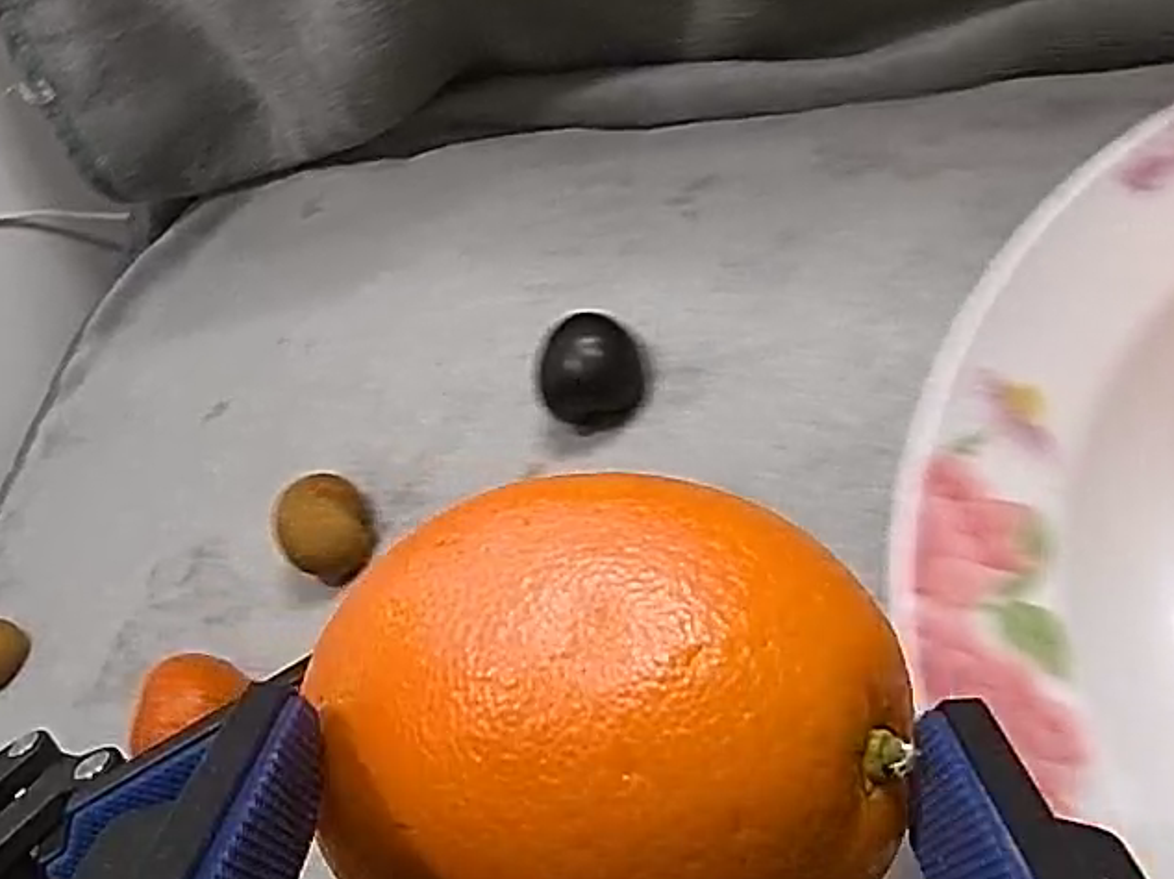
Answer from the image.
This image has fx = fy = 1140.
On a slide of this picture viewed from its printed side, which way from the large orange at (615, 735) is the brown longan, left or right?
left
Sweeping your eyes across this photo in one direction, from which side, left or right, should you start so that the large orange at (615, 735) is seen before the brown longan?
right
In a NumPy image array indexed as img[row, col] with row 0 at the top, is the row index of the brown longan larger than that of the dark plum?
yes
After turning the picture upside down, would the dark plum end up nearer the top edge than the brown longan?
no
